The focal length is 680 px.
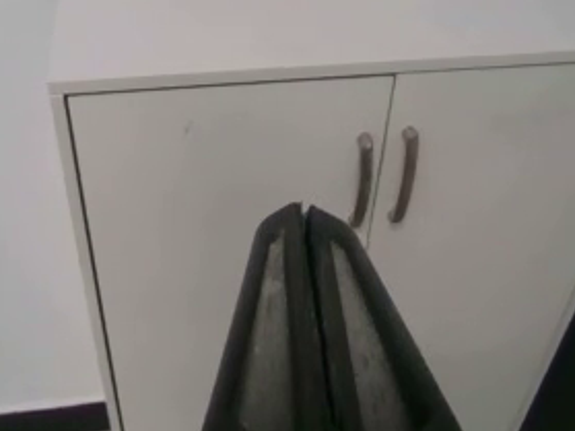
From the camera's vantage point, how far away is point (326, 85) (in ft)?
1.600

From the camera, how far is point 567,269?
2.255 ft

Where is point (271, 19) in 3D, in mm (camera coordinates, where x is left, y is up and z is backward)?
(14, 152, -540)

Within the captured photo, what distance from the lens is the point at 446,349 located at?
715 mm

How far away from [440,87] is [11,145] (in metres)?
0.490

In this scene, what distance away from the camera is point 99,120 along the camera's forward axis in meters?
0.452

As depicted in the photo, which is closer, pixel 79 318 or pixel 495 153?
pixel 495 153

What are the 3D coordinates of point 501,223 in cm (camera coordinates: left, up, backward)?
(-19.2, -0.8, -62.3)

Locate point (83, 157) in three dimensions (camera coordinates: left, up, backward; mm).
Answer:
(141, 40, -463)

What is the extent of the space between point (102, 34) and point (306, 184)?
0.189 m

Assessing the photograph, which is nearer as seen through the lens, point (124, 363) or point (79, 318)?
point (124, 363)

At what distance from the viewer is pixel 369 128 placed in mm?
520

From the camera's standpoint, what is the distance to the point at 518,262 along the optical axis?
66.1 centimetres

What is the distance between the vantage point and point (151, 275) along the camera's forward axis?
0.543m

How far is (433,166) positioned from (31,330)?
0.637 metres

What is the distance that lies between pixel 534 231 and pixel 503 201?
6.0cm

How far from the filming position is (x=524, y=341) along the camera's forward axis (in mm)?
744

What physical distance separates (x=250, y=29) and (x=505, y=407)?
55.9 cm

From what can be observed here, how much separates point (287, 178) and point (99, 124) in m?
0.149

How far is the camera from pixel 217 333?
23.82 inches

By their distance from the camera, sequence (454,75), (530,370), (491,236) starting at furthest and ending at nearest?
1. (530,370)
2. (491,236)
3. (454,75)

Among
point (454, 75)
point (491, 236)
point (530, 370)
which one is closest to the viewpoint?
point (454, 75)
